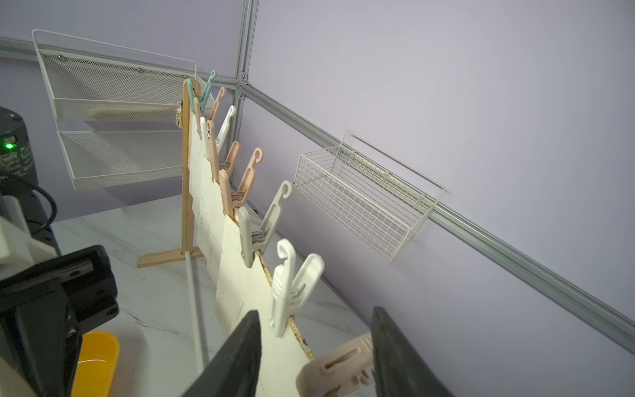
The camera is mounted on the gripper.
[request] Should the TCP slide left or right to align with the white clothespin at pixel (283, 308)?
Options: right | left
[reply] left
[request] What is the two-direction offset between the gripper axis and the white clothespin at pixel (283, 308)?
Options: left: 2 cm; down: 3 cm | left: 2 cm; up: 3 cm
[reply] left: 2 cm; down: 3 cm
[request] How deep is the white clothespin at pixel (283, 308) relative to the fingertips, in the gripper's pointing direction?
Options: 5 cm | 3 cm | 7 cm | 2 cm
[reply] 3 cm
